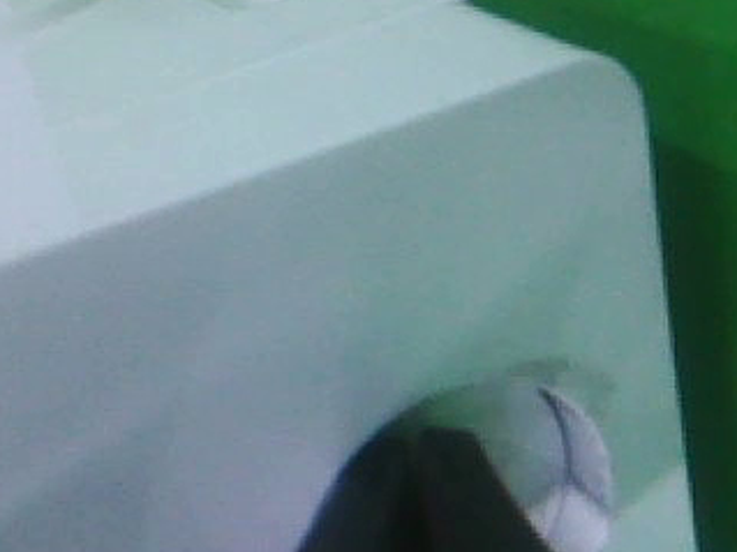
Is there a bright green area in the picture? Yes, there is.
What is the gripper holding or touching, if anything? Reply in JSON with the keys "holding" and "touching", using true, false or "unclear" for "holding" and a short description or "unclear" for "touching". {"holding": "unclear", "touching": "unclear"}
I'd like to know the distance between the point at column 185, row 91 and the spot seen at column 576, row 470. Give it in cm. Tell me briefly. They're about 5.7 cm apart.
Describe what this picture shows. A blurry close-up shows a pale, box-like object with a rounded corner against a green background, with a dark shape and a rounded whitish part near the bottom.
